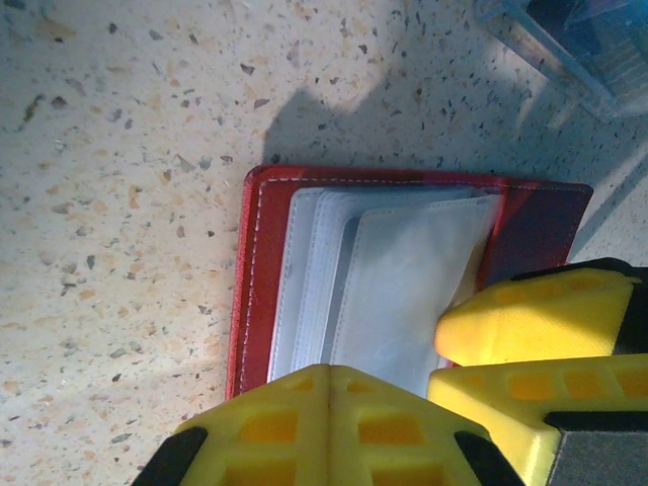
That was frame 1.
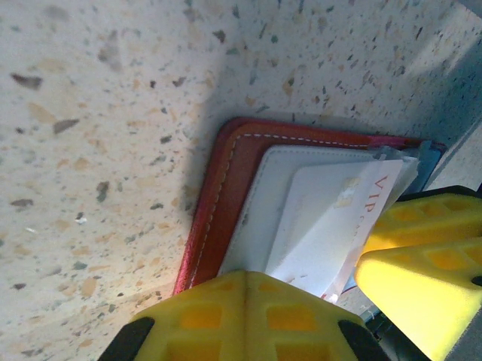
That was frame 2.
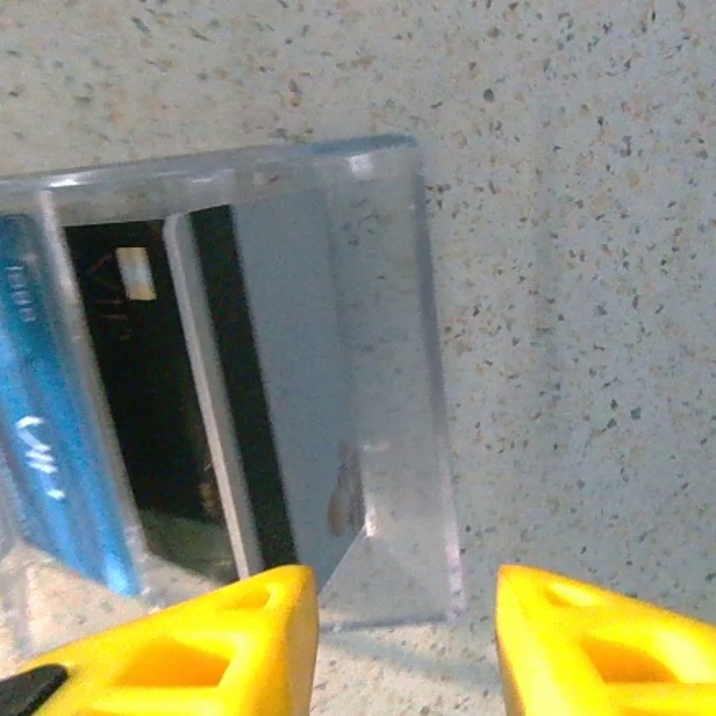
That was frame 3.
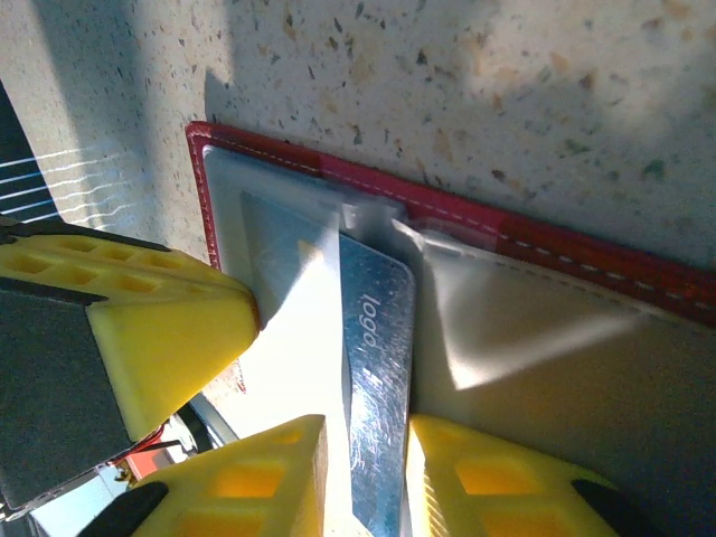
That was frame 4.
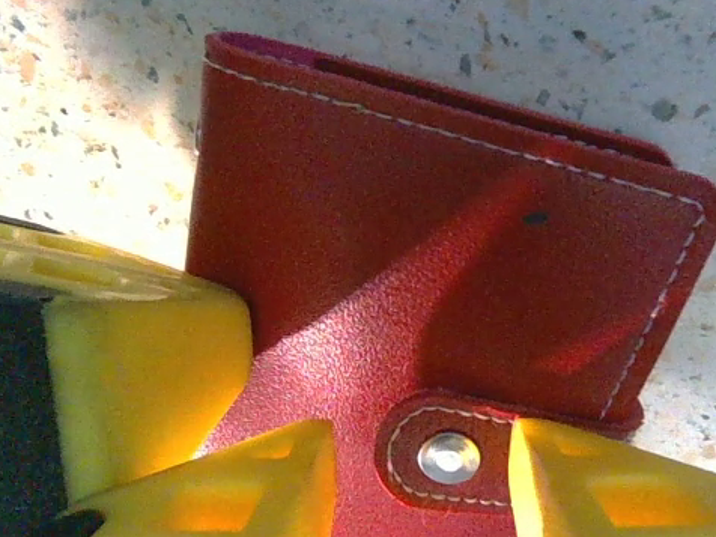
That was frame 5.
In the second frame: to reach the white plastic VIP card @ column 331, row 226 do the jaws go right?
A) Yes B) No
A
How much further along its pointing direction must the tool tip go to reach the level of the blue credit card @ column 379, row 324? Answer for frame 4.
0.006m
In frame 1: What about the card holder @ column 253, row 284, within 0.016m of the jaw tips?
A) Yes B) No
B
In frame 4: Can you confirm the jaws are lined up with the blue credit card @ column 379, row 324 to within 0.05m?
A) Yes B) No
A
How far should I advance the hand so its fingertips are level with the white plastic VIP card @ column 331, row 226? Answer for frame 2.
0.019m
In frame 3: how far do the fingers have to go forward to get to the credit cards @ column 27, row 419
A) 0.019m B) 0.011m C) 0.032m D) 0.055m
D
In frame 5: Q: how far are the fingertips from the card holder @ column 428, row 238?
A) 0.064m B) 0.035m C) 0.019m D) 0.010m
B
